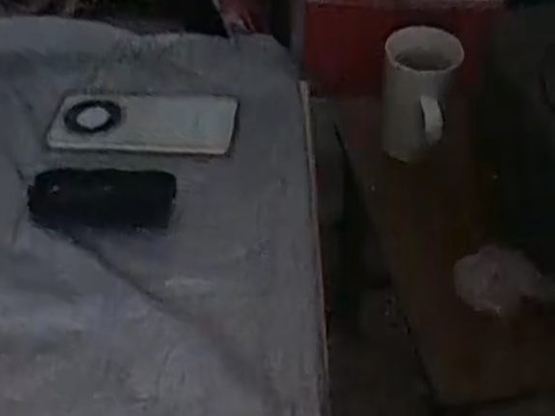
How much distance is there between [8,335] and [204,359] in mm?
135

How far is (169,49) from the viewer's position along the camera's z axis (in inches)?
28.85

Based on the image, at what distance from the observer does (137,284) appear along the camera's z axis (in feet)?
1.711

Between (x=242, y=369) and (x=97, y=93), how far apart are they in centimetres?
30.9

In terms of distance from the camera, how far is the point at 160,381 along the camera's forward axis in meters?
0.481

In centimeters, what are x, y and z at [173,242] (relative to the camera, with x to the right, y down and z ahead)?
(-7.8, 2.5, 54.8)

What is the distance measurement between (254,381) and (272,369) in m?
0.014

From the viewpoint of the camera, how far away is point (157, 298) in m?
0.519

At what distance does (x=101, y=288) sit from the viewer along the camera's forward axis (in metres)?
0.512

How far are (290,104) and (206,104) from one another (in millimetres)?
106

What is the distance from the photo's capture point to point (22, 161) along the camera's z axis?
0.605 meters

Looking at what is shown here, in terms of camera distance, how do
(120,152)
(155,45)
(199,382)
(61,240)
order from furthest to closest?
(155,45) > (120,152) > (61,240) > (199,382)

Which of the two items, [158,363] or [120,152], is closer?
[158,363]

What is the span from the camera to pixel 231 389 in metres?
0.475

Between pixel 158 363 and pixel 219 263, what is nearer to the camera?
pixel 158 363

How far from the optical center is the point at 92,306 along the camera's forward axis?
50.8 centimetres

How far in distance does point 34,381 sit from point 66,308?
0.055 metres

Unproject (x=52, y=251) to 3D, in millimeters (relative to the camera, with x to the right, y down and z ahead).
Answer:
(-162, 31, 531)

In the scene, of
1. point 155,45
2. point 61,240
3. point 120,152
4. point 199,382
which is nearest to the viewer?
point 199,382

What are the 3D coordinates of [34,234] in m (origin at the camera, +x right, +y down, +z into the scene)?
(-0.178, 0.019, 0.538)

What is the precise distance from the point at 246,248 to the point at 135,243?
8.2 cm

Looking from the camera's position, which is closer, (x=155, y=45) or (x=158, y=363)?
(x=158, y=363)

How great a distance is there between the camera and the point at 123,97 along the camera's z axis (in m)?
0.661
